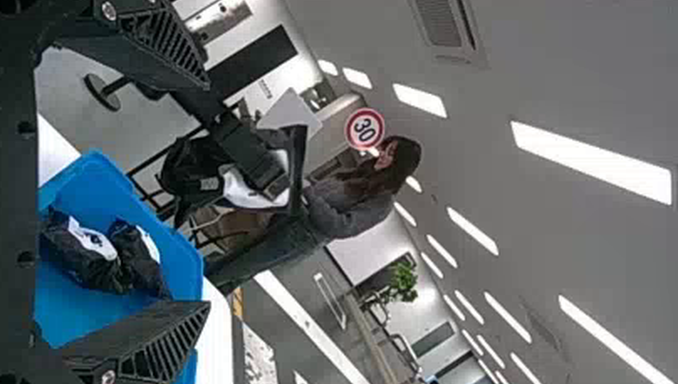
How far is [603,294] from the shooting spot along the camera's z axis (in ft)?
10.74

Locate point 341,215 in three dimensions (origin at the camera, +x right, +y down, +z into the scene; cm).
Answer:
(1.3, 11.4, 176.6)

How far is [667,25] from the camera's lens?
164.8 centimetres

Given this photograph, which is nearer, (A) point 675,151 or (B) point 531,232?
(A) point 675,151

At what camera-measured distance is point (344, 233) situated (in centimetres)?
177.0

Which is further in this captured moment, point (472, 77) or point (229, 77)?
point (229, 77)

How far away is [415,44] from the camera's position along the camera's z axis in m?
3.87

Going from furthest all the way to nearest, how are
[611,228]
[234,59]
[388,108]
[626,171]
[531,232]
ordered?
[234,59] → [388,108] → [531,232] → [611,228] → [626,171]

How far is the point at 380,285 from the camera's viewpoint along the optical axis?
8.28 metres

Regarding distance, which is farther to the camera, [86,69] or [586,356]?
[586,356]

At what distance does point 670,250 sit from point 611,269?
2.251 ft

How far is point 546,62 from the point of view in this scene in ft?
7.87

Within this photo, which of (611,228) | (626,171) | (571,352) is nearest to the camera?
(626,171)

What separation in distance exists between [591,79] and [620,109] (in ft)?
0.79

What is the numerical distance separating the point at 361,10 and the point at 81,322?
15.927 feet

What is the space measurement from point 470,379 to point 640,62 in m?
7.83

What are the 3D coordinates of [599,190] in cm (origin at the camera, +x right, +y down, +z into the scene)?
(191.0, -1.2, 262.6)

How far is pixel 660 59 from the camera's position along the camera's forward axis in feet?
5.74

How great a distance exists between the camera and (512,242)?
4.39 metres

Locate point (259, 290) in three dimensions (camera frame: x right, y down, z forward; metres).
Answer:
(-0.760, 0.947, 3.479)

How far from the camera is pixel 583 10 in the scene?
196.0 centimetres

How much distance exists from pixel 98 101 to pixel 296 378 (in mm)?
2698

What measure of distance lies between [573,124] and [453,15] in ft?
4.09
